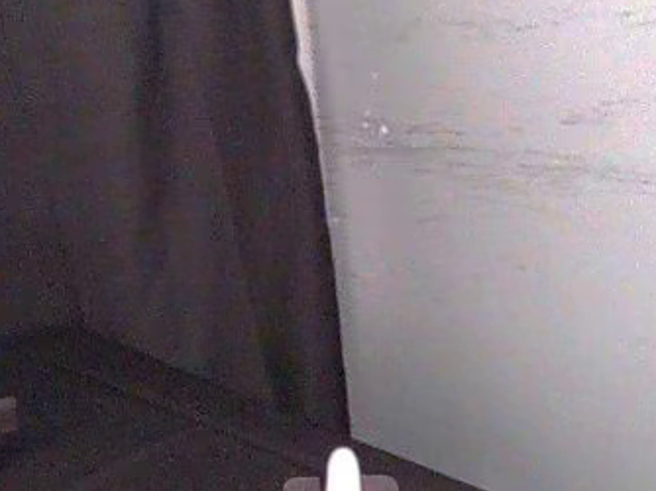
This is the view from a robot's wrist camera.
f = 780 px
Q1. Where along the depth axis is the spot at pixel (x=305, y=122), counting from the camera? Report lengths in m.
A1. 0.903 metres

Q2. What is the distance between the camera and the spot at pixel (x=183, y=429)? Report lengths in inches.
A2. 24.5 inches

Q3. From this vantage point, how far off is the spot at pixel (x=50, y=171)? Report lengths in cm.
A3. 83.9 centimetres

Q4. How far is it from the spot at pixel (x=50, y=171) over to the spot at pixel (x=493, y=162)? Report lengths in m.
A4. 0.478 metres

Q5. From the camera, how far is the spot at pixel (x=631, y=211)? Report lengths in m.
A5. 0.714 metres

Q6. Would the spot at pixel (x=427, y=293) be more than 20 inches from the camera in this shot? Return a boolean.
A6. True

